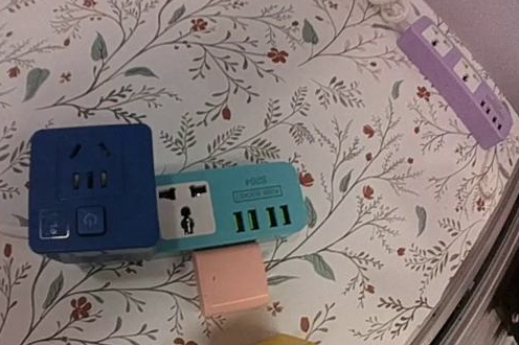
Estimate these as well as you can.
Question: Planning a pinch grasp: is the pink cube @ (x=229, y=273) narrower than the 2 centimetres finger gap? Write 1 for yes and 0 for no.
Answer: 0

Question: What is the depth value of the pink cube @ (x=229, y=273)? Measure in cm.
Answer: 21.4 centimetres.

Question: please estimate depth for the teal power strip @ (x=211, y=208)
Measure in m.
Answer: 0.220 metres.

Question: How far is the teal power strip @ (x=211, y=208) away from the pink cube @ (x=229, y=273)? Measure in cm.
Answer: 4.1 centimetres.

